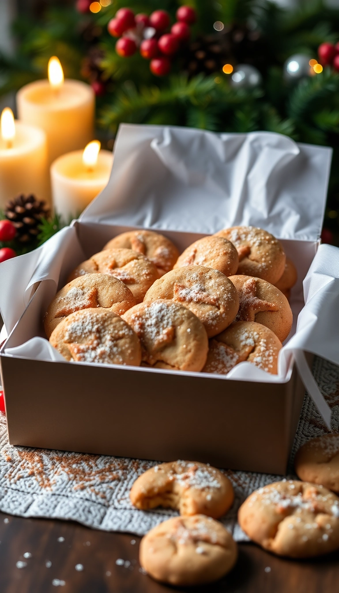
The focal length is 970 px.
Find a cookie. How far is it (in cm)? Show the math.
Position in the image: (184, 489)
Opposite edges: (132, 487), (232, 493)
Span in pixels = sqrt((232 - 132)**2 + (493 - 487)**2) = 100 px
True span ~ 6.5 cm
Depth = focal length * true span / span in pixels = 970 * 6.5 / 100 = 63.0 cm
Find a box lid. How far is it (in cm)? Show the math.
Position in the image: (213, 182)
Opposite edges: (110, 179), (326, 186)
Span in pixels = sqrt((326 - 110)**2 + (186 - 179)**2) = 216 px
True span ~ 18.8 cm
Depth = focal length * true span / span in pixels = 970 * 18.8 / 216 = 84.4 cm
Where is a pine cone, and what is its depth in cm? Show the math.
Position in the image: (26, 215)
Opposite edges: (25, 196), (27, 242)
Span in pixels = sqrt((27 - 25)**2 + (242 - 196)**2) = 46 px
True span ~ 4.1 cm
Depth = focal length * true span / span in pixels = 970 * 4.1 / 46 = 86.5 cm
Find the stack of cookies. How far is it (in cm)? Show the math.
Position in the image: (177, 303)
Opposite edges: (46, 315), (290, 290)
Span in pixels = sqrt((290 - 46)**2 + (315 - 290)**2) = 245 px
True span ~ 17.7 cm
Depth = focal length * true span / span in pixels = 970 * 17.7 / 245 = 70.1 cm
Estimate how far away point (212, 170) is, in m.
0.860
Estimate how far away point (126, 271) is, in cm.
74.5
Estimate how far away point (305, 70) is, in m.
0.897
